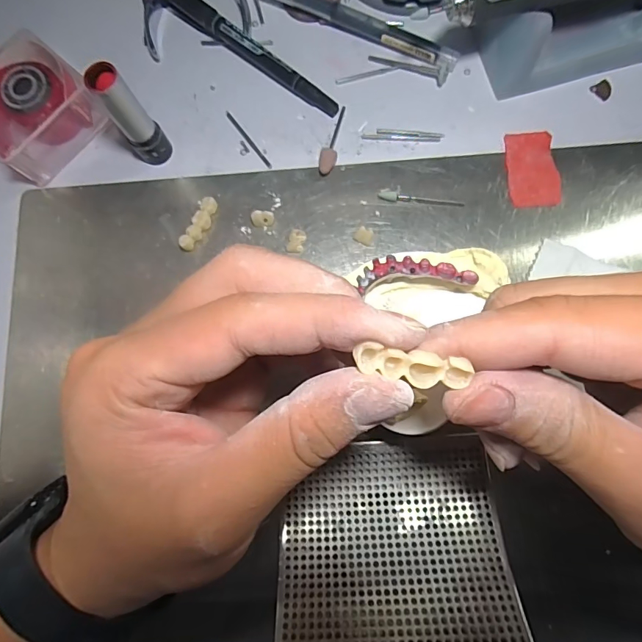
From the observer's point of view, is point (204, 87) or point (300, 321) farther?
point (204, 87)

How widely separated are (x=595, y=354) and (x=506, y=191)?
156mm

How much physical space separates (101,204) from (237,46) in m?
0.122

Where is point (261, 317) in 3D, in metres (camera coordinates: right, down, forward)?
(-0.015, -0.001, 0.107)

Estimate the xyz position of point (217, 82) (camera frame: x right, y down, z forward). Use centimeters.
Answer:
(-6.3, -14.5, 25.5)

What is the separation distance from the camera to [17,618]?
0.455ft

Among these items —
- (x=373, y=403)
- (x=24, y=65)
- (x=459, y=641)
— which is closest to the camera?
(x=373, y=403)

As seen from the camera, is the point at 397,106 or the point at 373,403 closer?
the point at 373,403

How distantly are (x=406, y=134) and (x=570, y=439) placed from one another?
0.193 metres

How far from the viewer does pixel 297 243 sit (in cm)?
22.9

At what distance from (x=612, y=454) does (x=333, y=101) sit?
22.1cm

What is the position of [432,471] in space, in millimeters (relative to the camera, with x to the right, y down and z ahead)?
(53, 71, 199)

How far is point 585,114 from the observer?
0.781 ft

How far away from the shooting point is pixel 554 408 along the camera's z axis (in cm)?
10.9

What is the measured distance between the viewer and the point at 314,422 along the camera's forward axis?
0.362 feet

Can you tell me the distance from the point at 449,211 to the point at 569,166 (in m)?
0.071

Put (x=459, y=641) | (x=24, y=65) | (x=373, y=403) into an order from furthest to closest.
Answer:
1. (x=24, y=65)
2. (x=459, y=641)
3. (x=373, y=403)

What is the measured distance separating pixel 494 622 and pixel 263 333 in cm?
15.3

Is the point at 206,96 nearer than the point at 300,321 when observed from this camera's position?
No

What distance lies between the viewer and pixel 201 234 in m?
0.235

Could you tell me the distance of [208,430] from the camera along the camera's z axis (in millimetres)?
125

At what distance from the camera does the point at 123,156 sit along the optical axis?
25.0 centimetres

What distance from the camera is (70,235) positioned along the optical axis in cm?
24.3
